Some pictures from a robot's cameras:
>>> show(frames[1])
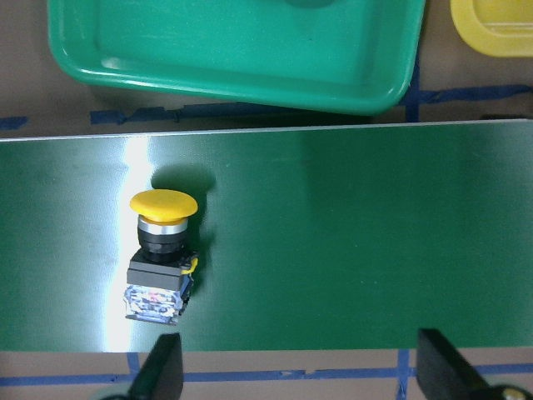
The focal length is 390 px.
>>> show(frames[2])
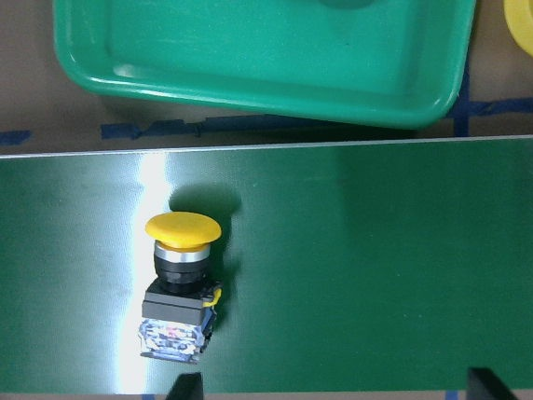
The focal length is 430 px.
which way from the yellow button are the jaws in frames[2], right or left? right
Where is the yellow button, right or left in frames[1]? left
